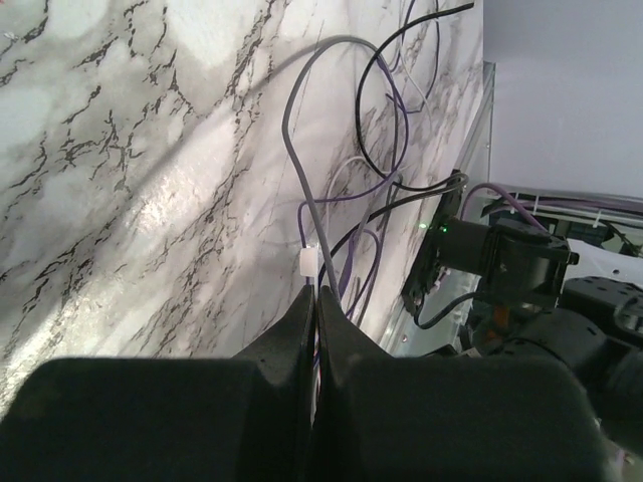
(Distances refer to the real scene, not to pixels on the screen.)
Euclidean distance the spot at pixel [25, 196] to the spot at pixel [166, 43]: 0.069 m.
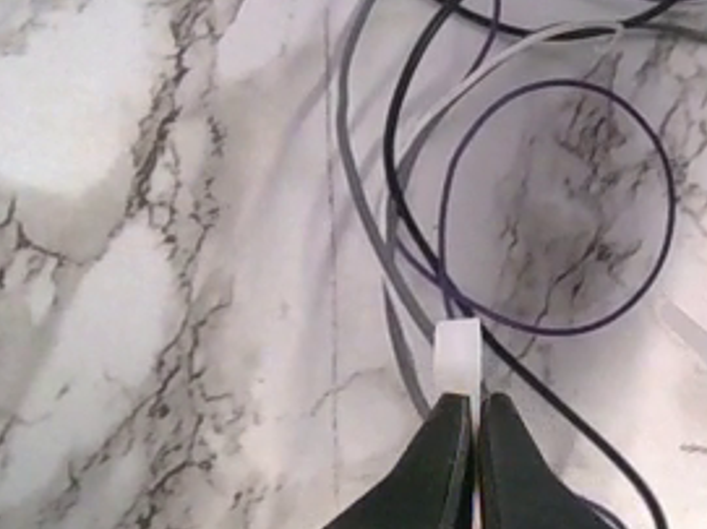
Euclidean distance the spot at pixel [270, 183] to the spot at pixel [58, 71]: 0.064 m.
